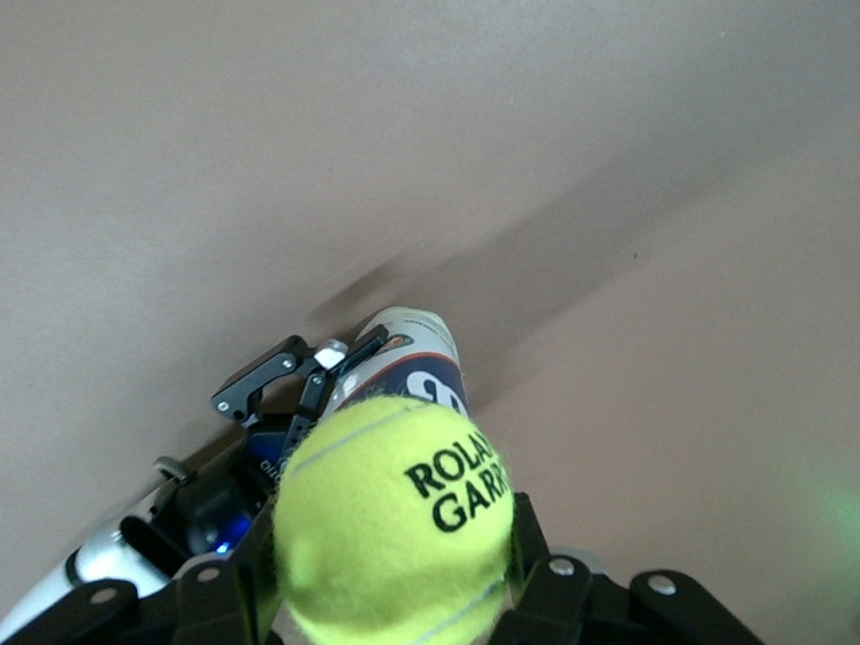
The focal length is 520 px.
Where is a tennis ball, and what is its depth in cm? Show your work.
Pixel: (395, 504)
Edges: (274, 520), (512, 520)
Size in pixels = 512 - 274 = 238 px
Physical size ~ 5.9 cm
Depth = focal length * physical size / size in pixels = 520 * 5.9 / 238 = 12.9 cm
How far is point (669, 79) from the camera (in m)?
0.342
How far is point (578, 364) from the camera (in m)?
0.417
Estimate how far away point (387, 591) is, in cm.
11.1
